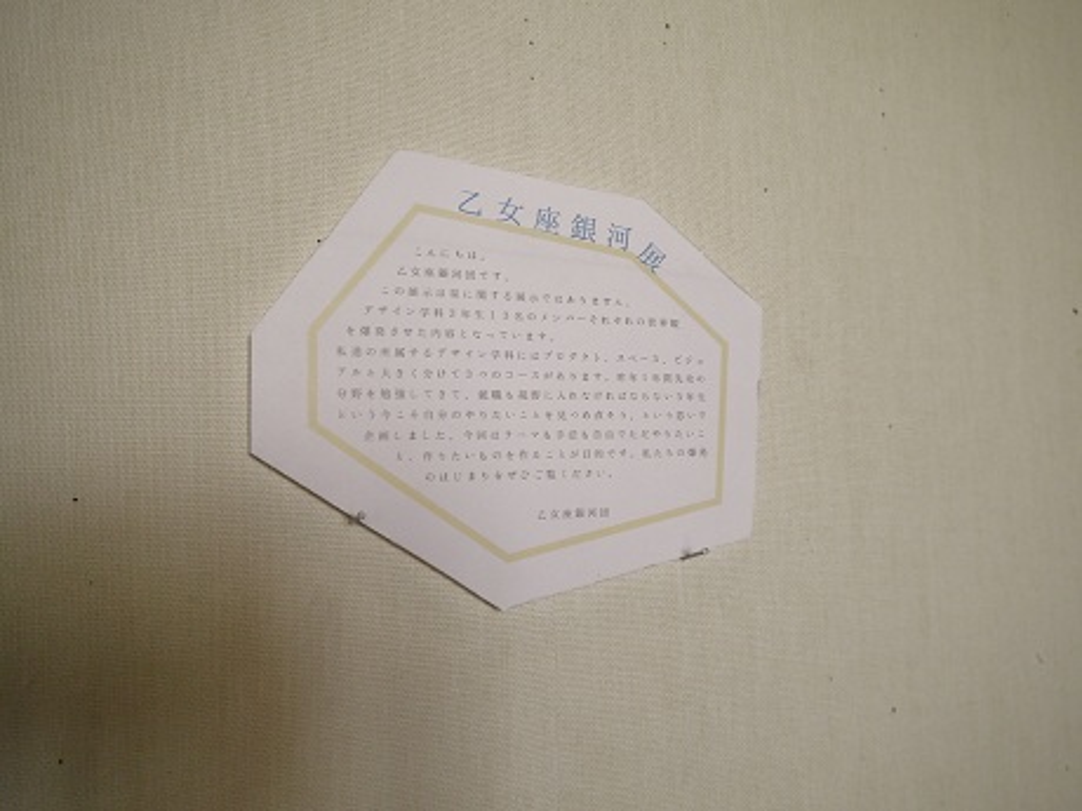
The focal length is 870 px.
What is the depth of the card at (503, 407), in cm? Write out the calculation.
Edge pixels: (247, 379), (759, 379)
Physical size ≈ 24.9 cm
Size in pixels = 759 - 247 = 512 px
Distance from the camera = focal length × physical size / size in pixels = 870 × 24.9 / 512 = 42.3 cm
